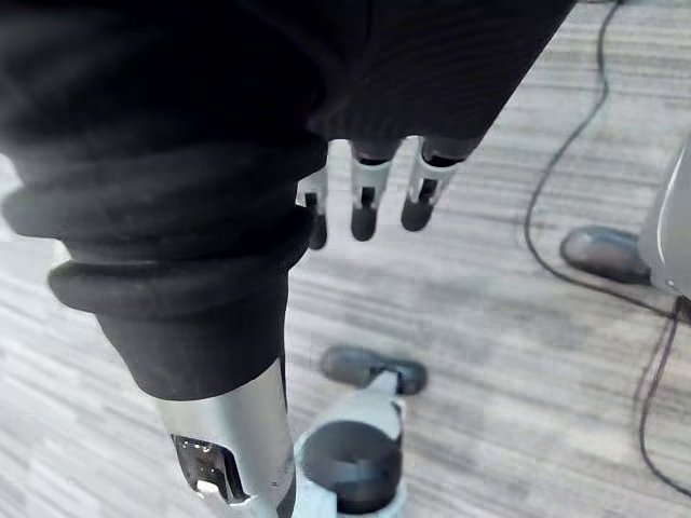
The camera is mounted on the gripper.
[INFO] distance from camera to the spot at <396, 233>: 24.2 in
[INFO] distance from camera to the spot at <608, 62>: 20.1 in
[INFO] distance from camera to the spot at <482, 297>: 22.4 in
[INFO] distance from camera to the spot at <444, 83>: 3.1 in
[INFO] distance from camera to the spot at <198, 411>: 3.1 in
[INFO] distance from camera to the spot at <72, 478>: 35.7 in
